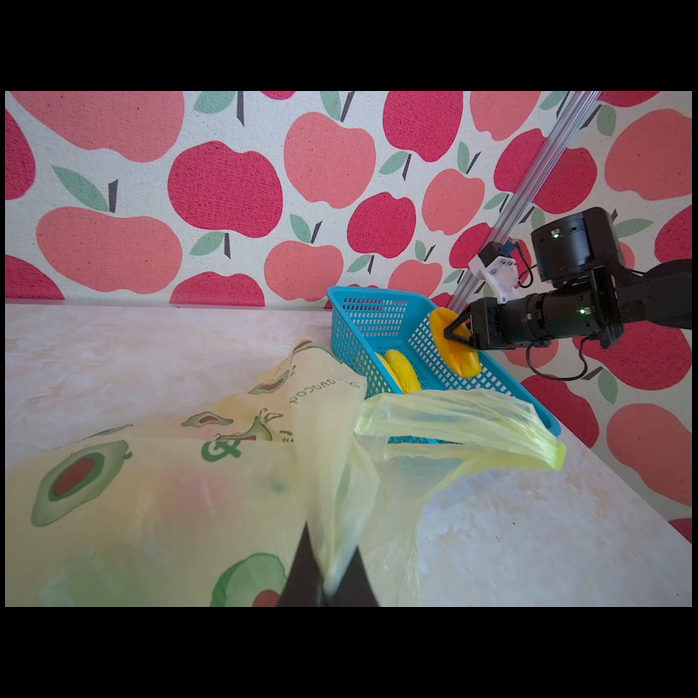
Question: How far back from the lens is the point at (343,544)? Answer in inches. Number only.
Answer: 2.8

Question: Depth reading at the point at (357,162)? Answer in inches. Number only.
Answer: 21.3

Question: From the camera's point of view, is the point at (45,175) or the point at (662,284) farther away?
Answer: point at (45,175)

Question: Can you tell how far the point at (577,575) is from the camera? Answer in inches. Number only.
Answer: 15.6

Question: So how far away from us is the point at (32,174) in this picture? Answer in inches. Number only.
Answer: 13.3

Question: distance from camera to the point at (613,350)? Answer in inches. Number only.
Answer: 25.3

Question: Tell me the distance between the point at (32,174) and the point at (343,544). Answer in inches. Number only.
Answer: 21.6

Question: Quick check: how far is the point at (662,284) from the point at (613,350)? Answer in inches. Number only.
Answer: 19.3

